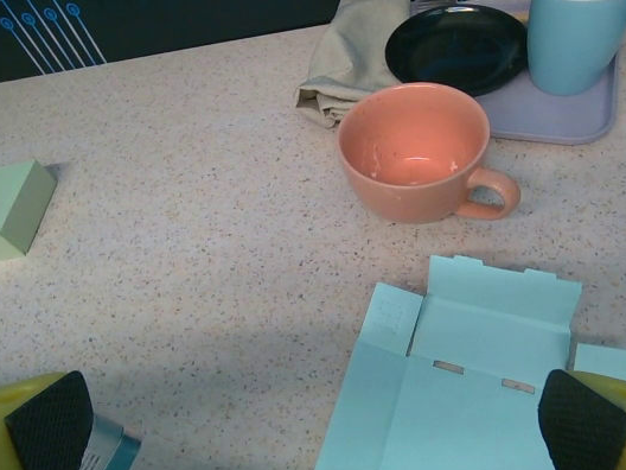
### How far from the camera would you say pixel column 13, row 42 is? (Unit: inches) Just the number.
26.4

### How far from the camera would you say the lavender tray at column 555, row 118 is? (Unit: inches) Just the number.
16.8

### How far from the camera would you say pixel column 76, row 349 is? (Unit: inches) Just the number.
15.7

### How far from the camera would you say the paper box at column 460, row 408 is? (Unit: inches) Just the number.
12.0

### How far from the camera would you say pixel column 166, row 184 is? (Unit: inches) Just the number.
19.7

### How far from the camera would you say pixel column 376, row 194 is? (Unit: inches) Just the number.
13.6

